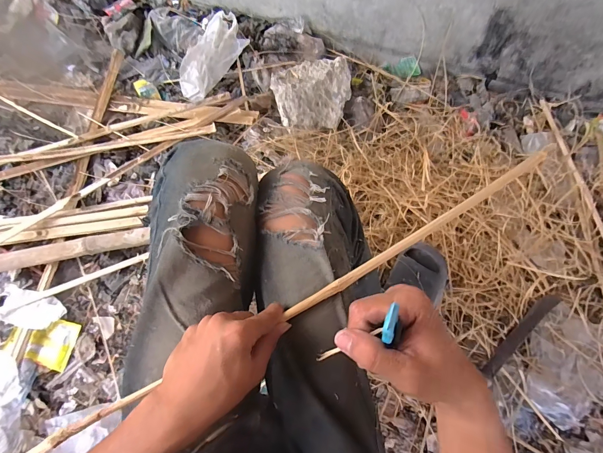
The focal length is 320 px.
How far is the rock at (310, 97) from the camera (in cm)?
88.5
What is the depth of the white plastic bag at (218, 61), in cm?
90.2
